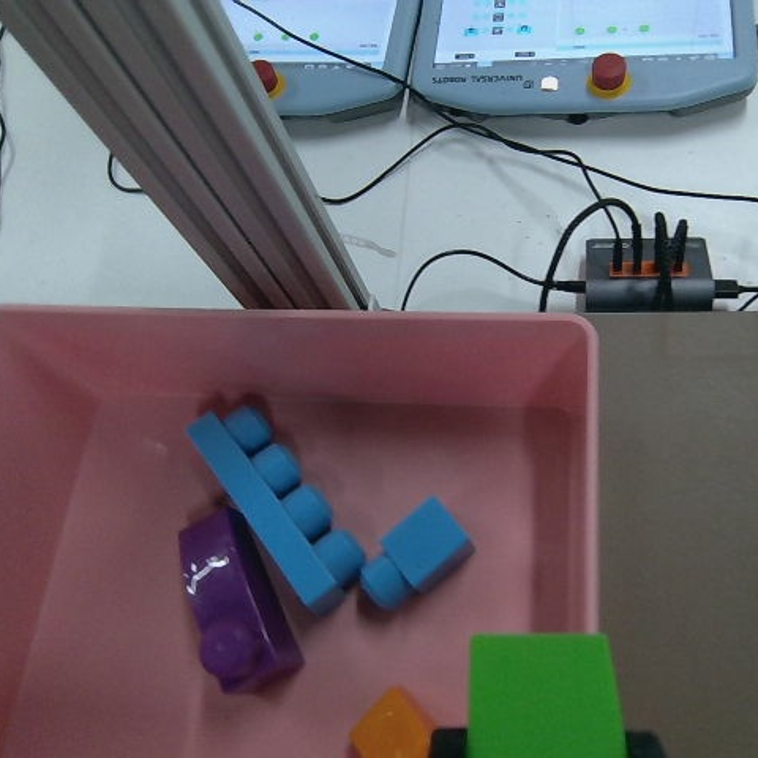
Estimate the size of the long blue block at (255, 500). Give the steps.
Actual size ≈ 13.1 cm
Endpoints: (199, 420), (331, 608)
Size in the image = √((331 − 199)² + (608 − 420)²) = 230 px
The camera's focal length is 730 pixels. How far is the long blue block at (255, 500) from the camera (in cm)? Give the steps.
Distance from the camera = focal length × actual size ÷ size in the image = 730 × 13.1 ÷ 230 = 41.6 cm
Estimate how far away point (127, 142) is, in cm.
28.7
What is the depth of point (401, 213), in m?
0.633
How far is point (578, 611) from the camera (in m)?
0.330
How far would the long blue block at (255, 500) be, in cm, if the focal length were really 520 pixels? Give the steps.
Distance from the camera = focal length × actual size ÷ size in the image = 520 × 13.1 ÷ 230 = 29.6 cm
